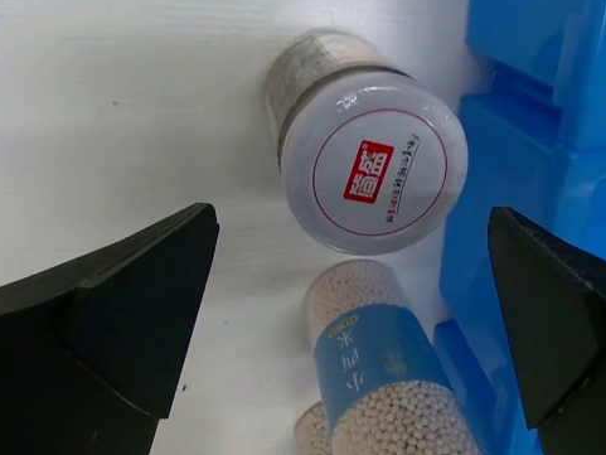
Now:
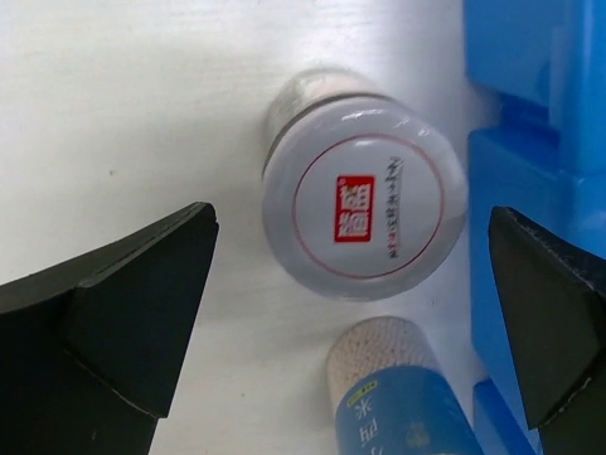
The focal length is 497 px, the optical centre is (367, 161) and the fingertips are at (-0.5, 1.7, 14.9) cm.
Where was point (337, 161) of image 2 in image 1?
[362, 129]
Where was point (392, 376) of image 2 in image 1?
[371, 312]
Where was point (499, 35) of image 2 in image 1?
[507, 9]
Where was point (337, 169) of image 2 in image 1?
[361, 135]
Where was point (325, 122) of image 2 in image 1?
[355, 93]
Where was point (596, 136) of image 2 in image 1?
[595, 119]
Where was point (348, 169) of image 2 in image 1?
[371, 136]
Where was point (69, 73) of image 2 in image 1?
[78, 0]
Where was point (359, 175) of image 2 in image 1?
[381, 144]
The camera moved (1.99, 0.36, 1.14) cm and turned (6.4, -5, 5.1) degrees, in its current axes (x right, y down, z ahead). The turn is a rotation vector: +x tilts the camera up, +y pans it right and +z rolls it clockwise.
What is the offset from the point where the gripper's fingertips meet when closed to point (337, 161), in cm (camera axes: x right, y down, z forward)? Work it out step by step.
Match in image 1: (362, 129)
Lens distortion: small
With the camera's turn undone = (362, 129) rotated by (-6.4, 5, -5.1) degrees = (405, 183)
Disparity in x = 405 - 337 = 68 px
Pixels from centre = 405 - 367 = 38 px
Depth = (focal length * move right - pixels from centre * move ahead) / disparity = (497 * 1.99 - 38 * 1.14) / 68 = (989.03 - 43.32) / 68 = 945.71 / 68 = 13.9 cm
Right of the camera = (x - centre x) * depth / focal length = (337 - 367) * 13.9 / 497 = -0.8 cm
Down from the camera = (y - centre y) * depth / focal length = (161 - 161) * 13.9 / 497 = 0.0 cm
Offset = (right, down, depth) - fingertips = (-0.8, 0.0, 13.9) - (-0.5, 1.7, 14.9) = (-0.3, -1.7, -1.0) cm
If I closed now, would that point be between the fingertips? no
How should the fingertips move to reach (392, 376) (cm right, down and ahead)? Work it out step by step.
Match in image 1: (371, 312)
Lens distortion: small
With the camera's turn undone = (371, 312) rotated by (-6.4, 5, -5.1) degrees = (432, 373)
Disparity in x = 432 - 392 = 40 px
Pixels from centre = 432 - 367 = 65 px
Depth = (focal length * move right - pixels from centre * move ahead) / disparity = (497 * 1.99 - 65 * 1.14) / 40 = (989.03 - 74.1) / 40 = 914.93 / 40 = 22.9 cm
Right of the camera = (x - centre x) * depth / focal length = (392 - 367) * 22.9 / 497 = 1.2 cm
Down from the camera = (y - centre y) * depth / focal length = (376 - 161) * 22.9 / 497 = 9.9 cm
Offset = (right, down, depth) - fingertips = (1.2, 9.9, 22.9) - (-0.5, 1.7, 14.9) = (1.7, 8.2, 8.0) cm
If I closed now, would that point be between the fingertips? no
